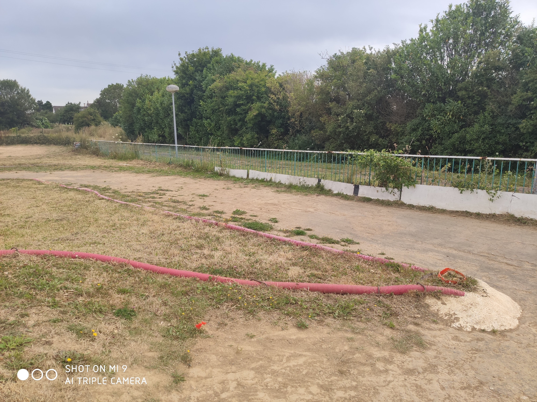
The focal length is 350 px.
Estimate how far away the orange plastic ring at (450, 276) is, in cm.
385.8
